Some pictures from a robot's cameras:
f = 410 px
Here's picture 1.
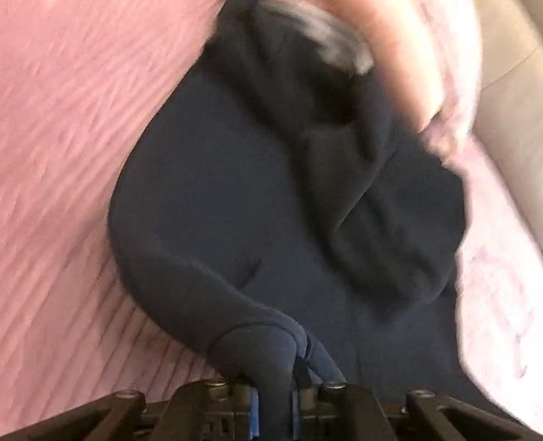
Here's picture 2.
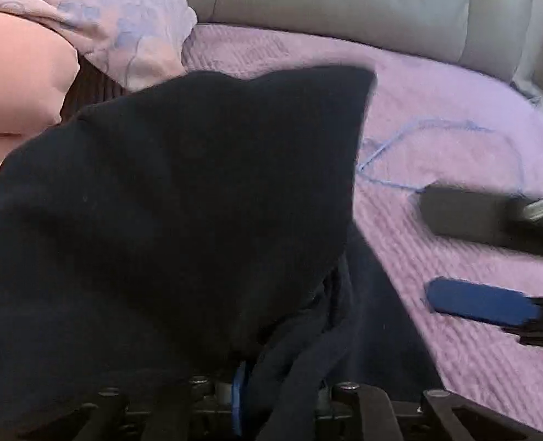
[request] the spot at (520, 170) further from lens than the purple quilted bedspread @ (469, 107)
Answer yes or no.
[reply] No
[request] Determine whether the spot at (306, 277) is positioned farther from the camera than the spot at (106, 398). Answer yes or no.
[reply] Yes
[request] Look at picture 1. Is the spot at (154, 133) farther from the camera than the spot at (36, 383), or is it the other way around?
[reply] The spot at (154, 133)
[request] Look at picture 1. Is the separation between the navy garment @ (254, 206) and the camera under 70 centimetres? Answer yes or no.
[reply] Yes
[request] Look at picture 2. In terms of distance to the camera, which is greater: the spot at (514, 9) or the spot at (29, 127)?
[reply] The spot at (514, 9)
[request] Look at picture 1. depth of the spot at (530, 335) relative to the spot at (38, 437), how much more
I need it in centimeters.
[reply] 81.2 centimetres
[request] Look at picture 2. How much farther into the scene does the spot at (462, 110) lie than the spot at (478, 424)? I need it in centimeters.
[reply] 56.3 centimetres
